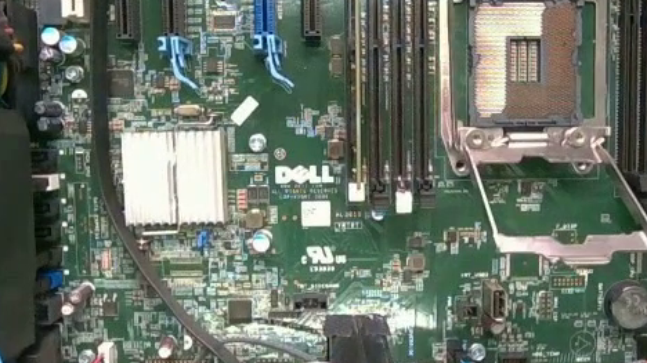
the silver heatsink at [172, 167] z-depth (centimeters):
23.9
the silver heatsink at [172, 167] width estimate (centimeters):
4.5
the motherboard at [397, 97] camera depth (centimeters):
24.4
